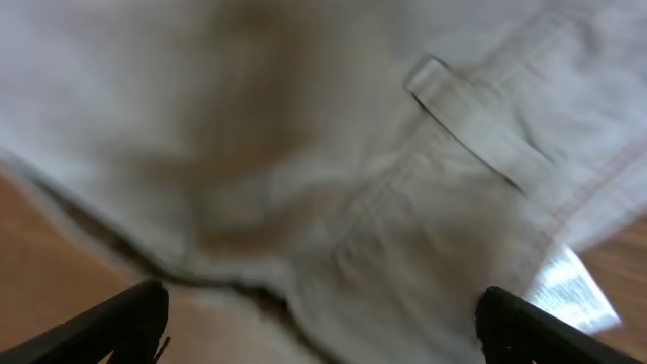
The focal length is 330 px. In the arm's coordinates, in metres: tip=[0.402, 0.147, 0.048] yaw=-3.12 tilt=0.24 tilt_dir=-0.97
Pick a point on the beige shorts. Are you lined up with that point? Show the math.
Beige shorts: at (334, 173)
Spot straight below the gripper: (339, 221)
Gap right in the picture ≈ -0.004 m
Gap up in the picture ≈ 0.023 m
Picture right, in the arm's axes = (cos(yaw), sin(yaw)) = (cos(-3.12), sin(-3.12)) = (-1.000, -0.022)
Picture up, in the arm's axes = (-sin(yaw), cos(yaw)) = (0.022, -1.000)
Move = gap right × picture right + gap up × picture up = -0.004 × (-1.000, -0.022) + 0.023 × (0.022, -1.000) = (0.005, -0.023) m
Goal = tip + move = (0.402, 0.147) + (0.005, -0.023) = (0.407, 0.124) m
Distance to move = √(0.005² + (-0.023)²) = 0.024 m
Lined up (within 0.02 m)? 0.024 ≥ 0.02, so no
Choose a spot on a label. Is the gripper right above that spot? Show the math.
Label: at (571, 288)
Spot straight below the gripper: (339, 221)
Gap right in the picture ≈ 0.103 m
Gap up in the picture ≈ -0.022 m
Picture right, in the arm's axes = (cos(yaw), sin(yaw)) = (cos(-3.12), sin(-3.12)) = (-1.000, -0.022)
Picture up, in the arm's axes = (-sin(yaw), cos(yaw)) = (0.022, -1.000)
Move = gap right × picture right + gap up × picture up = 0.103 × (-1.000, -0.022) + (-0.022) × (0.022, -1.000) = (-0.103, 0.020) m
Goal = tip + move = (0.402, 0.147) + (-0.103, 0.020) = (0.299, 0.167) m
Distance to move = √((-0.103)² + 0.020²) = 0.105 m
Lined up (within 0.02 m)? 0.105 ≥ 0.02, so no
